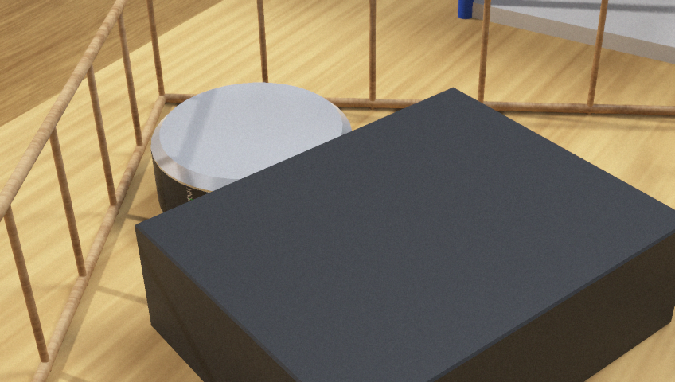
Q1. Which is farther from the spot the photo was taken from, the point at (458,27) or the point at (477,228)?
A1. point at (458,27)

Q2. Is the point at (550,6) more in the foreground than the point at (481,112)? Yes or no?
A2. no

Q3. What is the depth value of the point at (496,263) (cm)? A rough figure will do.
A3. 33

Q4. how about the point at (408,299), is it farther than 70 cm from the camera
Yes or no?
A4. no

